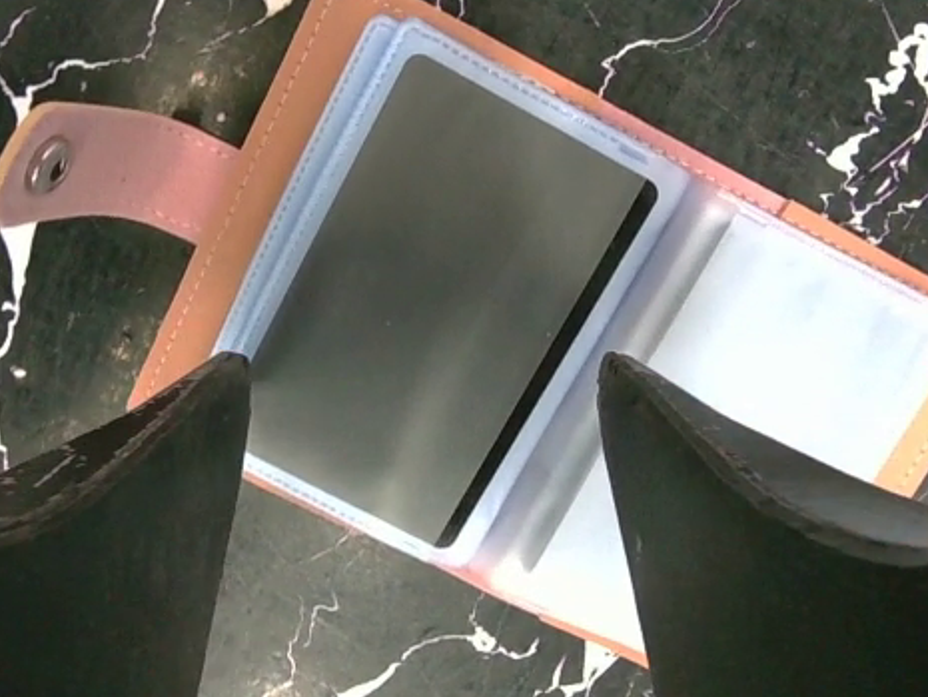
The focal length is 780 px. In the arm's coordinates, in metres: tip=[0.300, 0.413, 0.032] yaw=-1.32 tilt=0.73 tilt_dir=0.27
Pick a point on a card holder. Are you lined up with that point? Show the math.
Card holder: pixel (757, 304)
Where the gripper would land, going straight down: (426, 373)
Error right in the picture ~ 0.065 m
Error up in the picture ~ 0.013 m
Picture right, in the arm's axes = (cos(yaw), sin(yaw)) = (cos(-1.32), sin(-1.32)) = (0.248, -0.969)
Picture up, in the arm's axes = (-sin(yaw), cos(yaw)) = (0.969, 0.248)
Move = error right * picture right + error up * picture up = 0.065 * (0.248, -0.969) + 0.013 * (0.969, 0.248) = (0.029, -0.060) m
New position = tip + move = (0.300, 0.413) + (0.029, -0.060) = (0.329, 0.353) m
Length of the move = sqrt(0.029**2 + (-0.060)**2) = 0.067 m
Lined up (within 0.02 m)? 0.067 >= 0.02, so no
